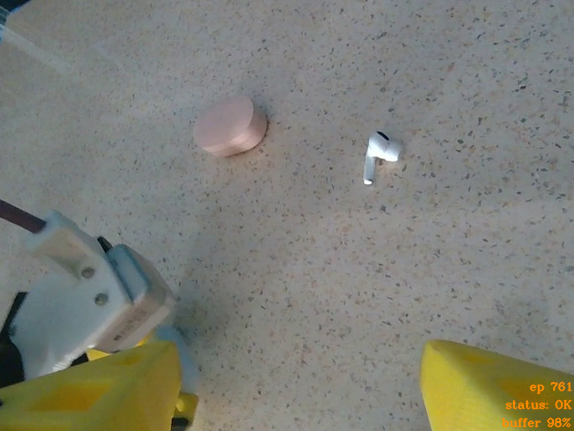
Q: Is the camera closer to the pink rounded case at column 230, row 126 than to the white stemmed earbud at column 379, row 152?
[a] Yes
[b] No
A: b
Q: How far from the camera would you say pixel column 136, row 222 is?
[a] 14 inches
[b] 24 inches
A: a
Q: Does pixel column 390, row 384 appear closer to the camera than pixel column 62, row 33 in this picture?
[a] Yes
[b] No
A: a
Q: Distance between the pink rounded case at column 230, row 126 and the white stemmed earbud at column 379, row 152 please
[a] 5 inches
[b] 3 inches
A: a
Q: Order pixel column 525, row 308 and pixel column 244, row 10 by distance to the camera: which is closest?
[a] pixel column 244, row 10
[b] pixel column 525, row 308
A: b
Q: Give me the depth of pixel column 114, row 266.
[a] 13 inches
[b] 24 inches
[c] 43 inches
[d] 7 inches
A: d
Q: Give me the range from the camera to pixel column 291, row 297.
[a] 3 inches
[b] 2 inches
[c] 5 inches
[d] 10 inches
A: d
